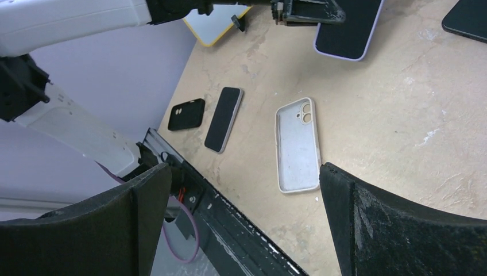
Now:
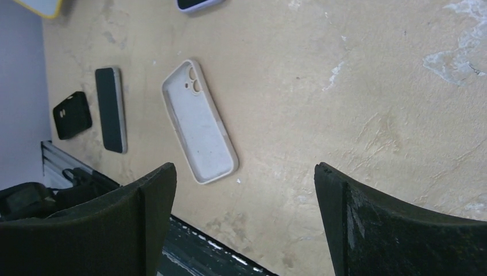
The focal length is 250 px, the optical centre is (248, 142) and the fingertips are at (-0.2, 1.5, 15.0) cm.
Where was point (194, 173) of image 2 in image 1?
[279, 183]
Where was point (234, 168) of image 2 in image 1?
[316, 187]
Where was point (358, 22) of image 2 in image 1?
[459, 104]
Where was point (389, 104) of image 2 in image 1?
[472, 168]
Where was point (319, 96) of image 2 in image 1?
[411, 149]
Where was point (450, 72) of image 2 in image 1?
out of view
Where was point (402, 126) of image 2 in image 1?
[482, 188]
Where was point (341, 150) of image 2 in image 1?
[420, 195]
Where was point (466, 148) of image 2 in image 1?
out of view
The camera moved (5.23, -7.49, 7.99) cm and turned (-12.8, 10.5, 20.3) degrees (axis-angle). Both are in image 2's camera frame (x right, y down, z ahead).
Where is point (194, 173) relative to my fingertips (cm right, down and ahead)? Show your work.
Match in image 1: (279, 183)
Lens distortion: small
With the camera's turn undone = (279, 183) rotated by (12.8, -10.5, -20.3) degrees = (236, 123)
Disparity in y = 123 - 173 = -50 px
Pixels from centre = 123 - 142 = -19 px
Depth = (focal length * move down - pixels from centre * move ahead) / disparity = (250 * (-7.49) - (-19) * 7.99) / (-50) = (-1872.5 - (-151.81)) / (-50) = -1720.69 / (-50) = 34.4 cm
Right of the camera = (x - centre x) * depth / focal length = (194 - 248) * 34.4 / 250 = -7.4 cm
Down from the camera = (y - centre y) * depth / focal length = (173 - 142) * 34.4 / 250 = 4.3 cm
Offset = (right, down, depth) - fingertips = (-7.4, 4.3, 34.4) - (-0.2, 1.5, 15.0) = (-7.2, 2.8, 19.4) cm
Between the fingers? no
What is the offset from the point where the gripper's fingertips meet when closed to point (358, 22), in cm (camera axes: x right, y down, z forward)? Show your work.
Match in image 1: (459, 104)
Lens distortion: small
With the camera's turn undone = (459, 104) rotated by (12.8, -10.5, -20.3) degrees = (372, -9)
Disparity in y = -9 - 22 = -31 px
Pixels from centre = -9 - 142 = -151 px
Depth = (focal length * move down - pixels from centre * move ahead) / disparity = (250 * (-7.49) - (-151) * 7.99) / (-31) = (-1872.5 - (-1206.49)) / (-31) = -666.01 / (-31) = 21.5 cm
Right of the camera: about 9.6 cm
Down from the camera: about -10.4 cm
Offset = (right, down, depth) - fingertips = (9.6, -10.4, 21.5) - (-0.2, 1.5, 15.0) = (9.8, -11.9, 6.5) cm
Between the fingers? no
